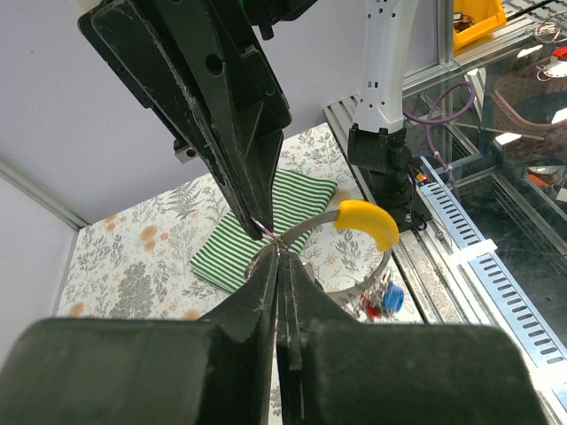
> How far is the surface at (141, 82) away from the surface at (482, 100) (mm)? Reply in plain English.
The surface at (482, 100) lies at a distance from the surface at (141, 82) of about 720 millimeters.
> Find the real distance, not the image one, between the surface at (542, 190) and the surface at (210, 166). I need it in mm. Reply in plain English.
The direct distance between the surface at (542, 190) and the surface at (210, 166) works out to 566 millimeters.
> Under 200 millimeters from the camera, the surface at (210, 166)?
yep
> Of the two, the surface at (239, 138) and the surface at (542, 190), which one is farther back? Reply in plain English.
Comparing the surface at (239, 138) with the surface at (542, 190), the object at greater depth is the surface at (542, 190).
> depth from camera for the surface at (427, 293)
I need it in mm. Reply in plain English.
The distance from the camera to the surface at (427, 293) is 499 millimeters.
> Give me the range from the camera to the surface at (448, 21). I need it in mm. Reply in plain English.
The image puts the surface at (448, 21) at a depth of 726 millimeters.
